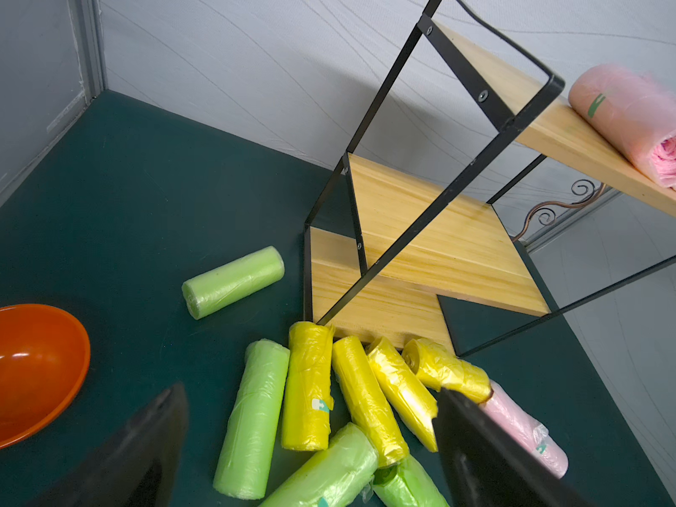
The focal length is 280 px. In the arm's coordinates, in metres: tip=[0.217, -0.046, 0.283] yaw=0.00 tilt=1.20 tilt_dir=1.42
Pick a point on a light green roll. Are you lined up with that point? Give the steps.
Light green roll: pixel (244, 462)
Going straight down, the gripper lands at: (215, 468)
Offset right in the image: about 0.025 m
Offset up in the image: about 0.005 m
Image right, in the arm's axes = (cos(yaw), sin(yaw)) = (cos(0.00), sin(0.00)) = (1.000, 0.000)
Image up, in the arm's axes = (-sin(yaw), cos(yaw)) = (0.000, 1.000)
Move = offset right * image right + offset up * image up = 0.025 * (1.000, 0.000) + 0.005 * (0.000, 1.000) = (0.025, 0.005) m
Target = tip + move = (0.217, -0.046) + (0.025, 0.005) = (0.242, -0.041) m
Length of the move = sqrt(0.025^2 + 0.005^2) = 0.025 m
Lined up (within 0.02 m)? 0.025 >= 0.02, so no
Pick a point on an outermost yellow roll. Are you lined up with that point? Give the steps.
Outermost yellow roll: pixel (309, 402)
Going straight down, the gripper lands at: (215, 468)
Offset right in the image: about 0.088 m
Offset up in the image: about 0.058 m
Image right, in the arm's axes = (cos(yaw), sin(yaw)) = (cos(0.00), sin(0.00)) = (1.000, 0.000)
Image up, in the arm's axes = (-sin(yaw), cos(yaw)) = (0.000, 1.000)
Move = offset right * image right + offset up * image up = 0.088 * (1.000, 0.000) + 0.058 * (0.000, 1.000) = (0.088, 0.058) m
Target = tip + move = (0.217, -0.046) + (0.088, 0.058) = (0.305, 0.012) m
Length of the move = sqrt(0.088^2 + 0.058^2) = 0.105 m
Lined up (within 0.02 m)? 0.105 >= 0.02, so no
